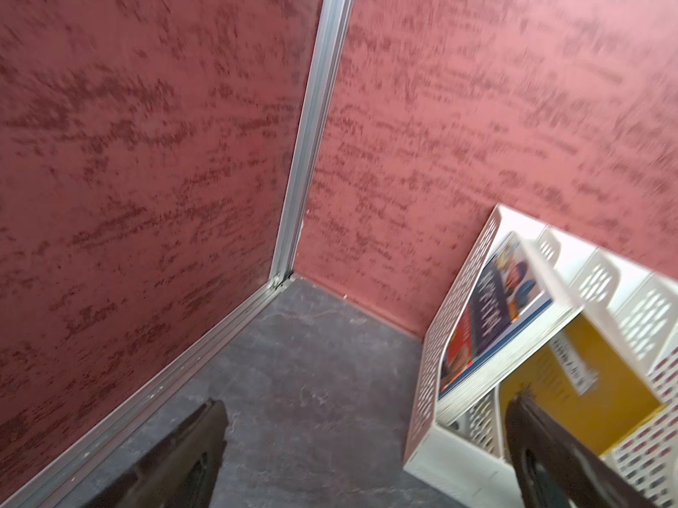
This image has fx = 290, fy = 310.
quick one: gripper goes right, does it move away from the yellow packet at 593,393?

No.

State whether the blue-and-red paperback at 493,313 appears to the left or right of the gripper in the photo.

right

